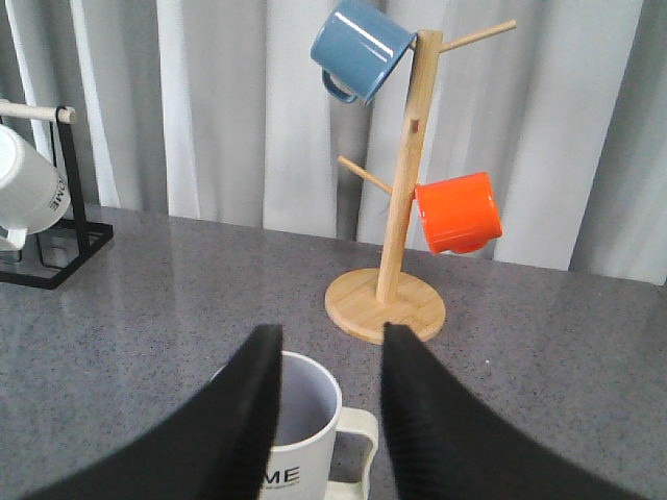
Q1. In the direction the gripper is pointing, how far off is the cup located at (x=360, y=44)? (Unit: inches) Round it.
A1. 14

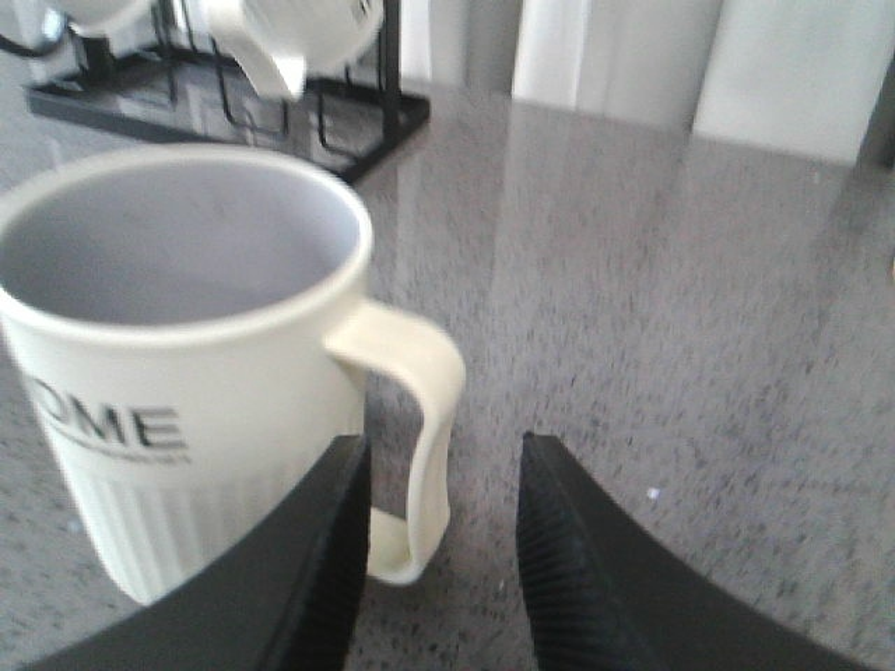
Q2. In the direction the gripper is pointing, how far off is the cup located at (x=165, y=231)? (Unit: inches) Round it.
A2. 3

